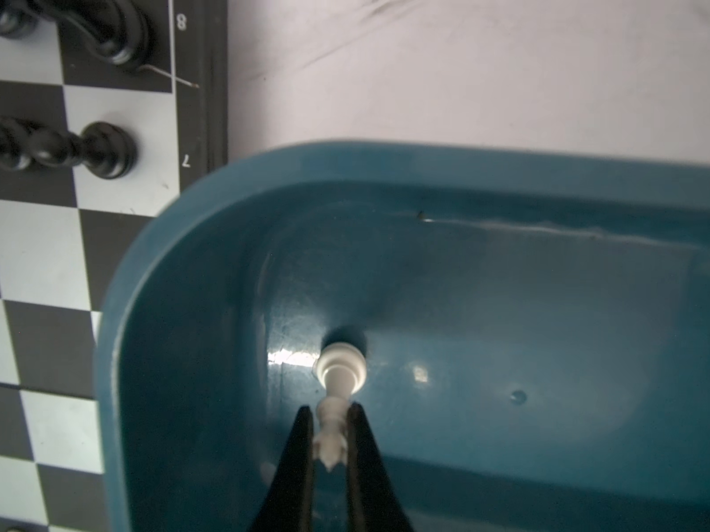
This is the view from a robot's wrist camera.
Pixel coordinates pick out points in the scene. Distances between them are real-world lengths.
[INFO] d(the spot at (380, 387), the spot at (13, 347)): 15 centimeters
[INFO] the spot at (378, 108) camera distance: 10 centimeters
[INFO] deeper object, the spot at (90, 263) vs the spot at (368, 476): the spot at (90, 263)
